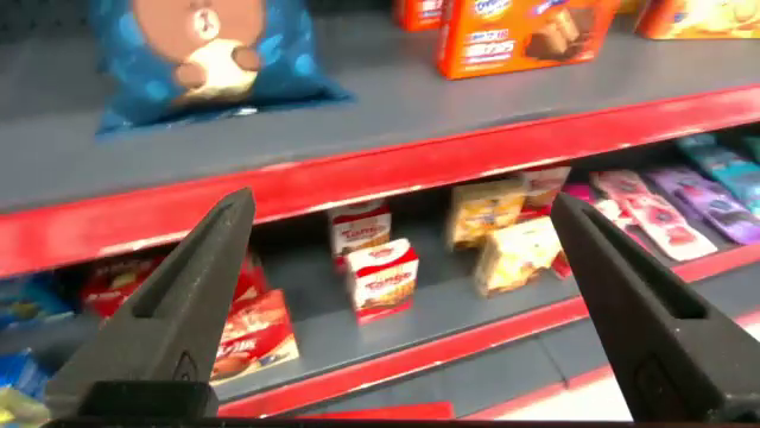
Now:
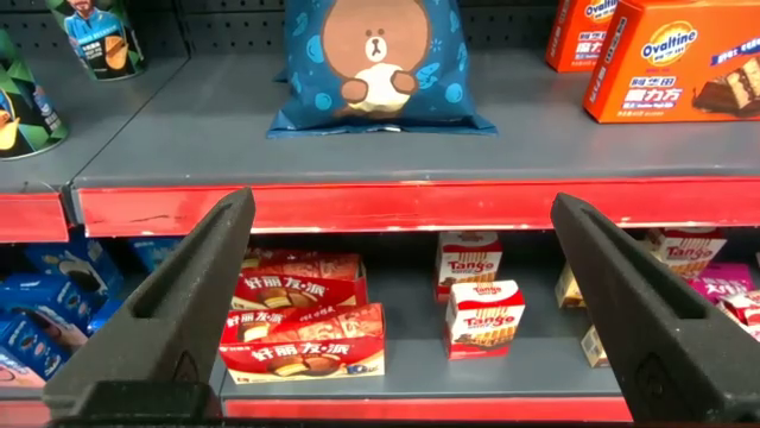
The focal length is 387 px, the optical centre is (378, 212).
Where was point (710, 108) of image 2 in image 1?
[538, 56]
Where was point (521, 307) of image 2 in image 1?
[416, 261]
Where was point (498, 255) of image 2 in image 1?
[387, 216]
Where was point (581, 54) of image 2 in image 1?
[427, 11]
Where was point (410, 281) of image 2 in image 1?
[309, 257]
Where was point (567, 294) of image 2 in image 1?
[455, 239]
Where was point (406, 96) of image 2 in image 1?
[253, 74]
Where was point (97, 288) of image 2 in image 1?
out of view
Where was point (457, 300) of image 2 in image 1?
[355, 268]
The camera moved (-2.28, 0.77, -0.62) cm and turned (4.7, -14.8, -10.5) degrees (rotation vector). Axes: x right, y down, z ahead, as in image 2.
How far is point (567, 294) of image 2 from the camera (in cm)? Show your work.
Same point in image 1: (455, 239)
Lens distortion: small
With the camera's turn undone = (455, 239) rotated by (-4.7, 14.8, 10.5) degrees = (558, 300)
Shift in x = 558 - 567 = -9 px, too small to triangulate
Depth by eye ≈ 66.5 cm
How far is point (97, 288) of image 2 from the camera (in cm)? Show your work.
Same point in image 1: out of view, so can't triangulate
Depth by eye ≈ 67.4 cm
